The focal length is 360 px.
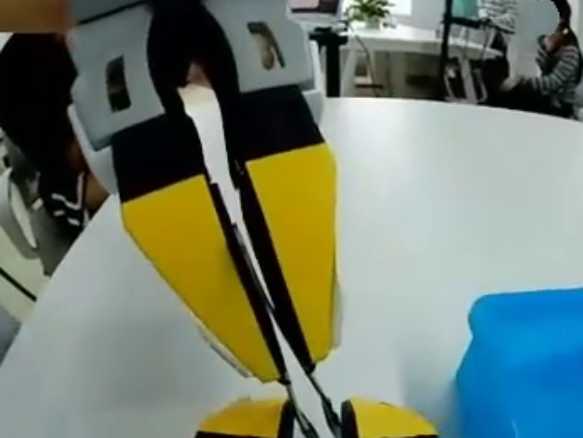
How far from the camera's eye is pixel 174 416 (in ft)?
0.482

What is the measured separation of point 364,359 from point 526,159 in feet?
1.188

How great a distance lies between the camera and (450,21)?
1.401m

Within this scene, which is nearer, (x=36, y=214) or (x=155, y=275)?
(x=155, y=275)

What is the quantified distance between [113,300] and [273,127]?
19.0 cm

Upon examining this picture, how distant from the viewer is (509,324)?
0.436 feet

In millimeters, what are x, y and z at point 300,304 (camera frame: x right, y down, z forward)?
(2, 17, 70)

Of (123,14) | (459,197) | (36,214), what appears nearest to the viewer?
(123,14)

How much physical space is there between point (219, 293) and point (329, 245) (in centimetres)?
2.5

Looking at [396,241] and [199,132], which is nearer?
[396,241]

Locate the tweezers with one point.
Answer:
[315,423]

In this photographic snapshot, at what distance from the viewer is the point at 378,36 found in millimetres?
1910

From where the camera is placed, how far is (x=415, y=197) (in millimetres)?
301

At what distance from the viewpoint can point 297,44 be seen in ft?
0.325

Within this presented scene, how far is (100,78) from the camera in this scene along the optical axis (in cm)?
8.9

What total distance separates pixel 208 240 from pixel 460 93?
2.318 meters

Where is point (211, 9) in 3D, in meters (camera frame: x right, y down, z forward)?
(-0.029, -0.072, 0.105)

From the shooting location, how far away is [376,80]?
3003 millimetres
